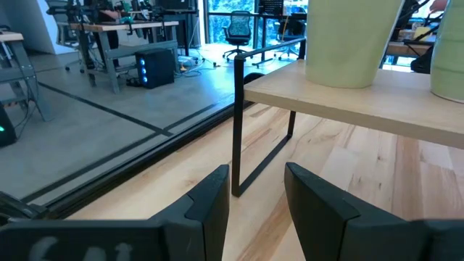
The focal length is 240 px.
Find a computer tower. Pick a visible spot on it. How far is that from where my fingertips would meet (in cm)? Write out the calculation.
Where the fingertips would meet: pixel (256, 173), depth ≈ 11.0 cm
Computer tower: pixel (155, 60), depth ≈ 316.4 cm
Ahead = object depth - fingertip depth = 316.4 - 11.0 = 305.4 cm
Right of the fingertips ≈ -107.5 cm
Down from the fingertips ≈ -99.6 cm
Distance = sqrt(ahead^2 + right^2 + down^2) = sqrt(305.4^2 + (-107.5)^2 + (-99.6)^2) = 338.7 cm
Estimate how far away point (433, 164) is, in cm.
38.0
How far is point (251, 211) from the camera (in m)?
0.29
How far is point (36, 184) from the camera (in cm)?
154.7
